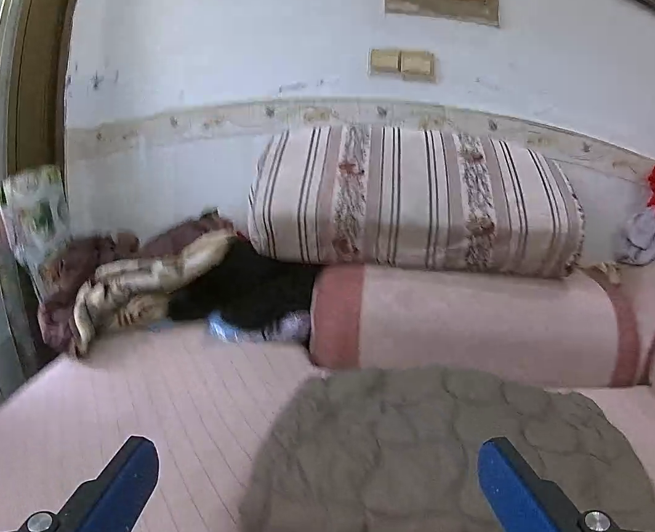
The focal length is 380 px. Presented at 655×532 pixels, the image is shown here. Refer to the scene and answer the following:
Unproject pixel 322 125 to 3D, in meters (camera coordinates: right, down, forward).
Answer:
(-0.013, -0.381, 0.978)

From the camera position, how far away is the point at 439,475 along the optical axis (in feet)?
1.084

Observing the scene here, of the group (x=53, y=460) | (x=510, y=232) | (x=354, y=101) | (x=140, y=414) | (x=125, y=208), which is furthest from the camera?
(x=125, y=208)

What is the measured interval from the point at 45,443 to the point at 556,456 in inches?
28.85

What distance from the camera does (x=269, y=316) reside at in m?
0.846

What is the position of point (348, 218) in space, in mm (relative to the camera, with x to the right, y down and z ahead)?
(43, -101, 793)

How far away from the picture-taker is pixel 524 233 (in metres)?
0.740

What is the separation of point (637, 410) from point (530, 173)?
1.983 feet

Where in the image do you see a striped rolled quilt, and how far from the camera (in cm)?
(414, 201), 79.0 cm

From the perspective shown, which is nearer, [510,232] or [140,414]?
[140,414]

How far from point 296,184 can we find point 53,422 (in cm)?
68.5

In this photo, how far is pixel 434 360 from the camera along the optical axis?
2.441ft

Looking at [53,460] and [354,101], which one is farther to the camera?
[354,101]

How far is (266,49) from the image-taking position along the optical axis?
0.953 meters

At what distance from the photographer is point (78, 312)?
2.253 ft

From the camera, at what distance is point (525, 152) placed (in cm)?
85.3

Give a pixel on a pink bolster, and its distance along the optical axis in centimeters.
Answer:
[470, 318], 74.3 centimeters

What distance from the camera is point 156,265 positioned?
2.636 feet

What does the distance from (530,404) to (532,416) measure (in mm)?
25
